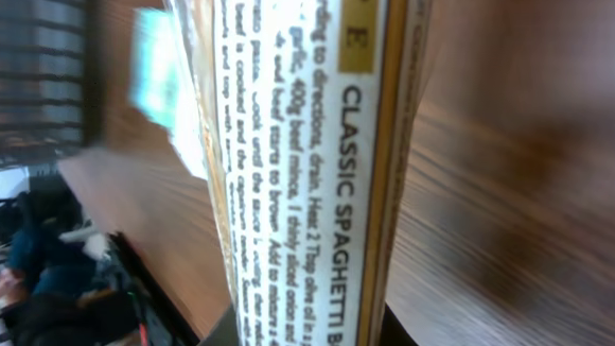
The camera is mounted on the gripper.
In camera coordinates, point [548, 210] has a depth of 176 millimetres.
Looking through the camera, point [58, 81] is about 507 millimetres away.
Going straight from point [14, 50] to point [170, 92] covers 263 millimetres.
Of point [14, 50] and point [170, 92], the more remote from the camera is point [14, 50].
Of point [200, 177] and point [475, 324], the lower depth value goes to point [475, 324].
